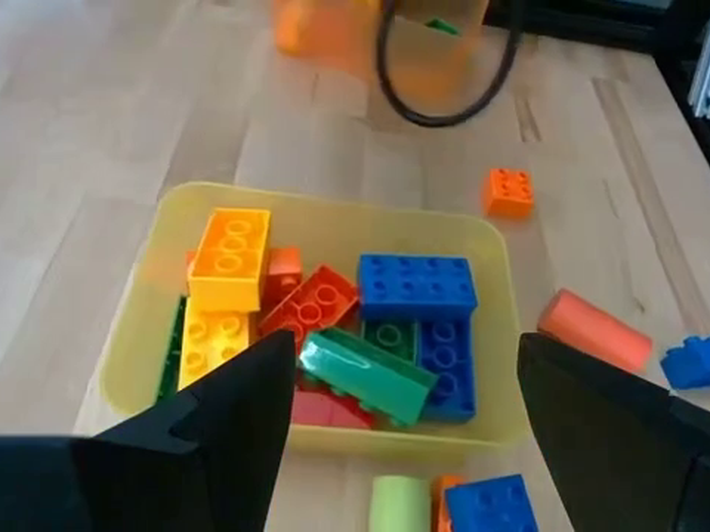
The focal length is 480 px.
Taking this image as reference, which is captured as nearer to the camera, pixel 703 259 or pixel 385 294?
pixel 385 294

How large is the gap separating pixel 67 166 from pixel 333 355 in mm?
245

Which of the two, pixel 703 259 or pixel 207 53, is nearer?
pixel 703 259

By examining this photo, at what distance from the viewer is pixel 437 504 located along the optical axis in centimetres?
23.1

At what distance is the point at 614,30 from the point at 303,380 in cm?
54.0

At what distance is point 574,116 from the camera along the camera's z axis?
456 millimetres

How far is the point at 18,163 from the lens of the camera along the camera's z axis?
327mm

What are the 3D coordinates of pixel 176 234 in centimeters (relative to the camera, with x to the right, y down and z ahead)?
(-9.5, -1.7, 25.5)

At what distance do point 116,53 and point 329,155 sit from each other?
20.9 cm

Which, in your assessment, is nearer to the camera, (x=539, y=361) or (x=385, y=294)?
(x=539, y=361)

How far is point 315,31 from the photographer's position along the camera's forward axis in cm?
41.5

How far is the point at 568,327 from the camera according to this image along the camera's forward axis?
295mm

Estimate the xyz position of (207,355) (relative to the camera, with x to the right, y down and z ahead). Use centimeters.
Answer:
(-6.8, 4.2, 22.1)

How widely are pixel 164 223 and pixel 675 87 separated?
54.2 cm

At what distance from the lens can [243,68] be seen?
42.1 centimetres

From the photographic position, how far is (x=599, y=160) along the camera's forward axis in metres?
0.424

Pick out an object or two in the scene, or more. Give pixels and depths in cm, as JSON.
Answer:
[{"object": "yellow bin", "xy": [499, 266], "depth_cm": 26.4}]

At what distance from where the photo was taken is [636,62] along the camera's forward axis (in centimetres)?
53.1
